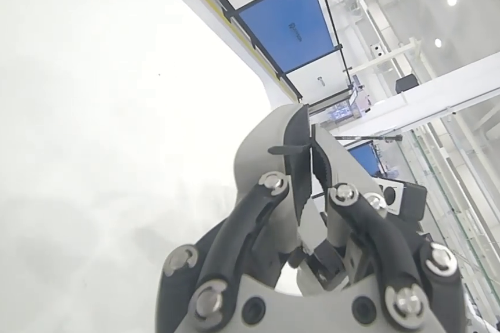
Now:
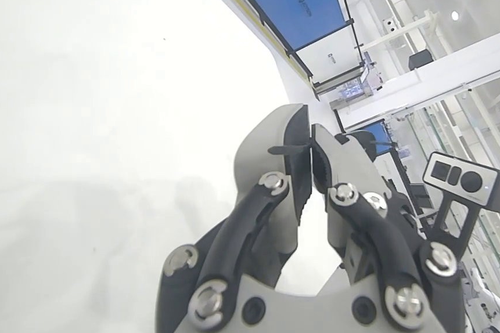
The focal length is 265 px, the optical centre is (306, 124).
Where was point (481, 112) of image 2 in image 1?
[466, 134]
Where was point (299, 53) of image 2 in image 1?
[290, 75]
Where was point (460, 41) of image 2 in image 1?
[443, 67]
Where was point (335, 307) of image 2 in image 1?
on the gripper
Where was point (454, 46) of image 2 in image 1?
[438, 71]
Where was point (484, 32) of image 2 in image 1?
[465, 59]
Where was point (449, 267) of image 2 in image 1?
on the gripper
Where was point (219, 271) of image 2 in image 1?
on the gripper
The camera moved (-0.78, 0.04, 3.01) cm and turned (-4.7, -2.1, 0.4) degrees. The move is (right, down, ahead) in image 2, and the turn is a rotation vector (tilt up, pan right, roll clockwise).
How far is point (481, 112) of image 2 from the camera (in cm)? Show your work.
Same point in image 1: (466, 134)
Lens distortion: small
Without the rotation = (466, 134) rotated by (4.7, 2.1, -0.4) degrees = (480, 111)
Disparity in x = 480 − 481 = -1 px, too small to triangulate
Estimated depth ≈ 431.5 cm
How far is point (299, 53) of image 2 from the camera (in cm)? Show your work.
Same point in image 1: (290, 75)
Lens distortion: small
Without the rotation = (290, 75) rotated by (4.7, 2.1, -0.4) degrees = (299, 52)
Disparity in y = 52 − 53 = -1 px, too small to triangulate
Estimated depth ≈ 350.6 cm
